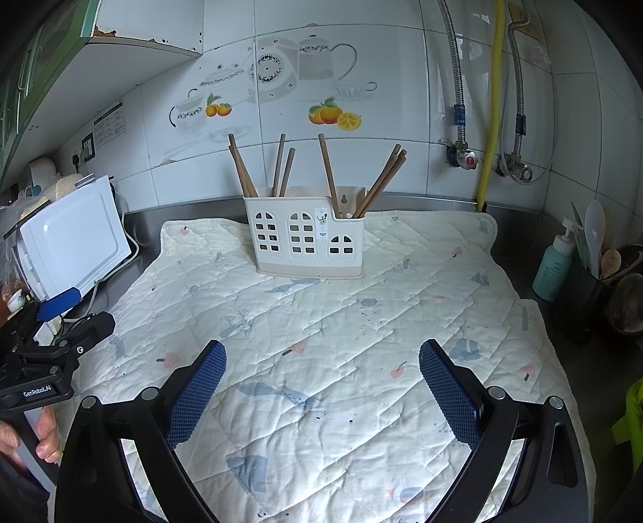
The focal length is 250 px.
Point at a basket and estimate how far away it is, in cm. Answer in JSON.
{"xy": [297, 237], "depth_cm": 38.9}
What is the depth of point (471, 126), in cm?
35.5
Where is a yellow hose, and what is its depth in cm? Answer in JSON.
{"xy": [494, 135], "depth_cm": 33.0}
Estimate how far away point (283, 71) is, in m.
0.353
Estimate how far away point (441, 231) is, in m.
0.451
